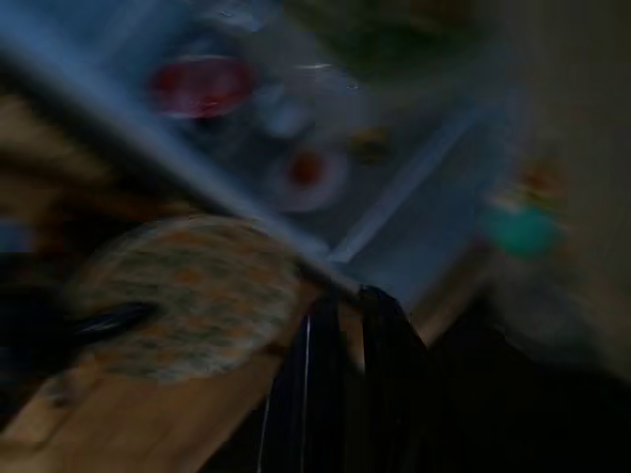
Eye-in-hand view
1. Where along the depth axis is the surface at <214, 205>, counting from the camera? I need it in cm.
46.5 centimeters
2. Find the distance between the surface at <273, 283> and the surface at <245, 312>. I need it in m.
0.041 meters
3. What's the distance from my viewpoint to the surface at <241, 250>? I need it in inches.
13.6 inches
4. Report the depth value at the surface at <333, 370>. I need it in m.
0.076 meters
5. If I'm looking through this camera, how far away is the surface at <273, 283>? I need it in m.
0.379 meters
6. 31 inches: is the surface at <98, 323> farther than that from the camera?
no
